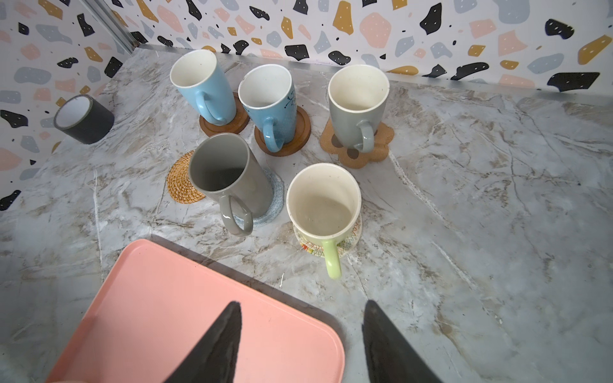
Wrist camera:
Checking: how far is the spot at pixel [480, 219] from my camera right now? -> Approx. 30.4 centimeters
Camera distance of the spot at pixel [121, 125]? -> Approx. 49.9 centimeters
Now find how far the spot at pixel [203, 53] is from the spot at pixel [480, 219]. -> Approx. 50.0 centimeters
